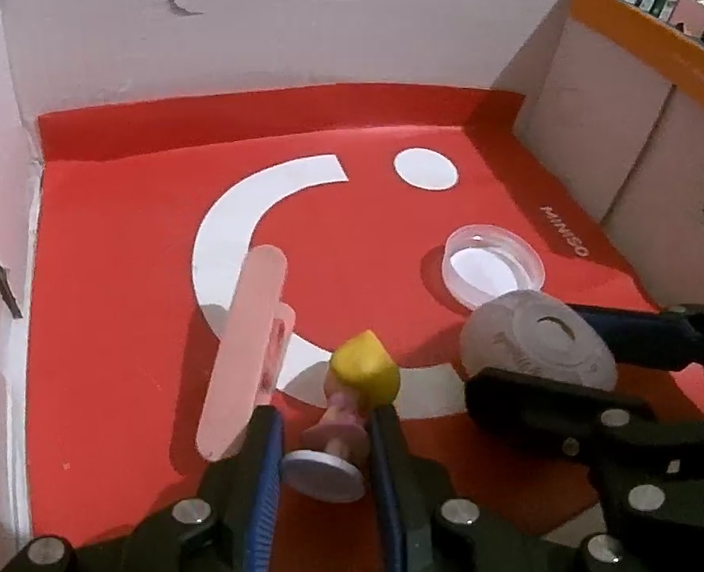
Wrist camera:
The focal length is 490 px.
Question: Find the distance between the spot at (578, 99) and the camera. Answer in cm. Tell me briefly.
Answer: From where the picture was taken, the spot at (578, 99) is about 23.4 cm away.

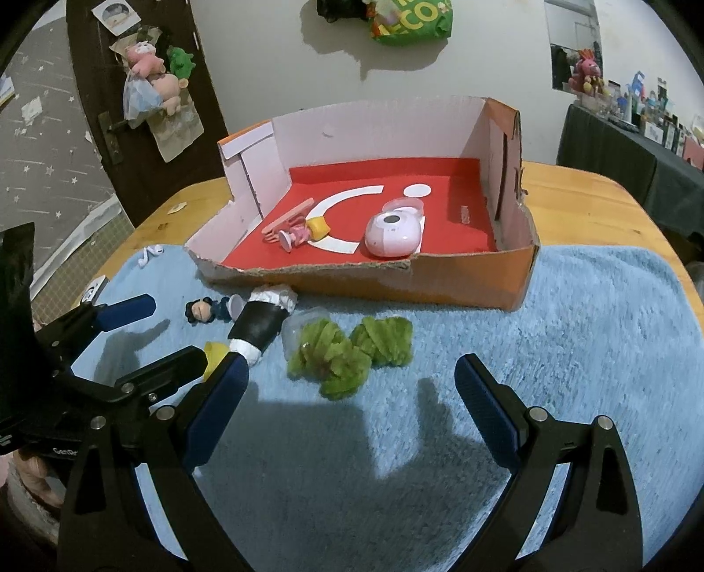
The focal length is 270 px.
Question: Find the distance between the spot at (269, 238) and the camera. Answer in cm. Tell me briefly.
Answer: From where the picture was taken, the spot at (269, 238) is about 26.7 cm away.

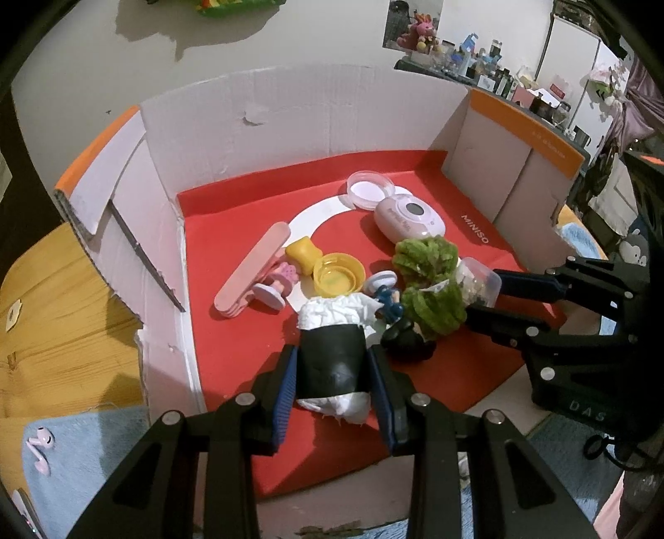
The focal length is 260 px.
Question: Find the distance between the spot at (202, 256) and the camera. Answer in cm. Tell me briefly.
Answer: From where the picture was taken, the spot at (202, 256) is about 16.3 cm away.

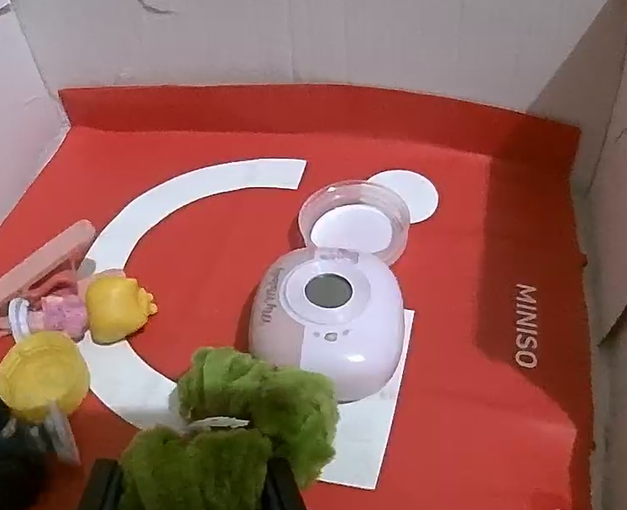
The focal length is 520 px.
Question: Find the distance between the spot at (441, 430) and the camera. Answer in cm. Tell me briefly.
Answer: From where the picture was taken, the spot at (441, 430) is about 14.1 cm away.

